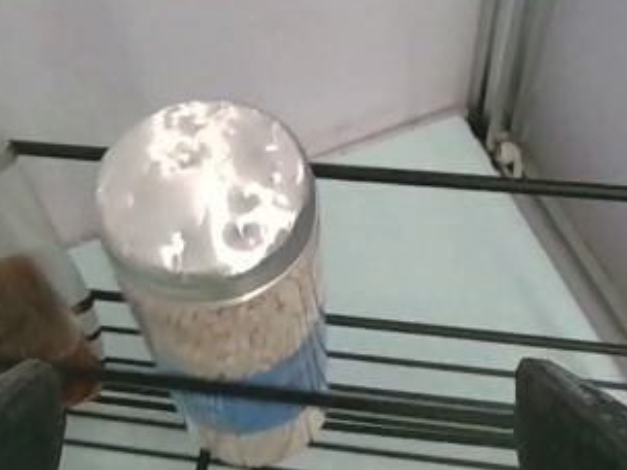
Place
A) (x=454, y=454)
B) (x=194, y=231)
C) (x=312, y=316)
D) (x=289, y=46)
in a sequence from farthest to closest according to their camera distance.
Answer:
(x=289, y=46) → (x=454, y=454) → (x=312, y=316) → (x=194, y=231)

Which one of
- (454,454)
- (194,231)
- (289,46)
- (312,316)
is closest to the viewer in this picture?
(194,231)

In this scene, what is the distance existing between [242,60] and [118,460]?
9.42 inches

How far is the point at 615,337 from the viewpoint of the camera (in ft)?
1.684

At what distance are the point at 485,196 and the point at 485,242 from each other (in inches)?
1.36

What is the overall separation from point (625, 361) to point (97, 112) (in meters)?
0.331

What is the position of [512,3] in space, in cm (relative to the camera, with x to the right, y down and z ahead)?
(11.7, -13.7, 53.6)

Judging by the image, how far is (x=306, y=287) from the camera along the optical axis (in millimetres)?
246

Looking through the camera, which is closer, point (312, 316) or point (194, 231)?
point (194, 231)

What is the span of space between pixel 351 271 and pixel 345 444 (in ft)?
0.362

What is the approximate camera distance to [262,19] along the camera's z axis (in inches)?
19.83

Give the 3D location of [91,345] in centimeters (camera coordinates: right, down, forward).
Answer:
(-8.8, 4.4, 34.8)

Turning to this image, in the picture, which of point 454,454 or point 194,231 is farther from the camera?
point 454,454

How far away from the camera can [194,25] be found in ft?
1.602

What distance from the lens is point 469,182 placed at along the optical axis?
28.2 cm

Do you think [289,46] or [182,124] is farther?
[289,46]

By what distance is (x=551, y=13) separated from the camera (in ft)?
1.769

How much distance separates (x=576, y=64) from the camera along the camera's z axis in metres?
0.532

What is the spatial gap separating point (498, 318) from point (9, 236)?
318mm

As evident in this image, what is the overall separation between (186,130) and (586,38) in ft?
1.145

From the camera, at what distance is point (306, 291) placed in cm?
24.8

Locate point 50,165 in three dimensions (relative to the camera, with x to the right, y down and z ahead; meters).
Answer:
(-0.157, -0.041, 0.527)

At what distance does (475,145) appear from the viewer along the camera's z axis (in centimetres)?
59.9
